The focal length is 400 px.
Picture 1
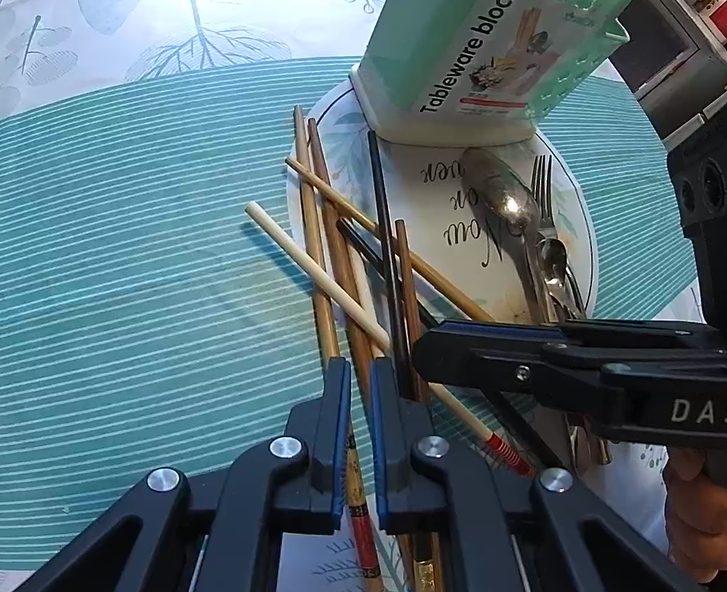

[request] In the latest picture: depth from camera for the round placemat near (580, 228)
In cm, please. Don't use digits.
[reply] twenty-four centimetres
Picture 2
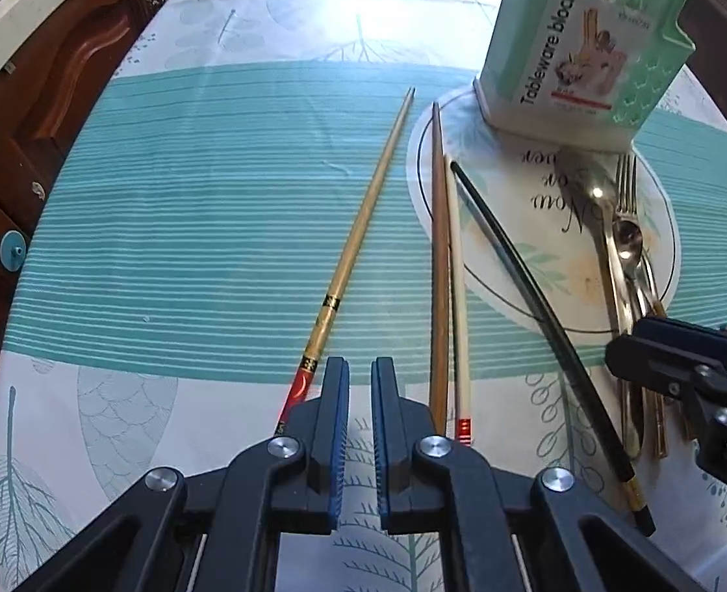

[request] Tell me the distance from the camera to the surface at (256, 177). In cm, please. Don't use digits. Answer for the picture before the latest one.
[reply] nineteen centimetres
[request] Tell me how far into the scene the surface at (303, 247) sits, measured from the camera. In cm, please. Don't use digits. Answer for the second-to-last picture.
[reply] nineteen centimetres
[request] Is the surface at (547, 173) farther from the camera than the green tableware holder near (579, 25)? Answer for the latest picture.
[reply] yes
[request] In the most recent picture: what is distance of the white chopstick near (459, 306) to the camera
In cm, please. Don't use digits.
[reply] nineteen centimetres
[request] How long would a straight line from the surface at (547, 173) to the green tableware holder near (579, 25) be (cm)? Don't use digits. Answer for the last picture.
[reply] ten centimetres
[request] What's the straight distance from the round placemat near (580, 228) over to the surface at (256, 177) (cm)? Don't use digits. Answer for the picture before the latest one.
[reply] twenty-one centimetres
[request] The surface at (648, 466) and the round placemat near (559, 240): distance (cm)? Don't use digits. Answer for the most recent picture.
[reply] fourteen centimetres
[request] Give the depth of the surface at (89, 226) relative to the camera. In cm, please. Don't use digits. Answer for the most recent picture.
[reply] twenty-one centimetres
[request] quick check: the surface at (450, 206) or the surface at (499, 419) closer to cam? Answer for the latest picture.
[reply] the surface at (499, 419)
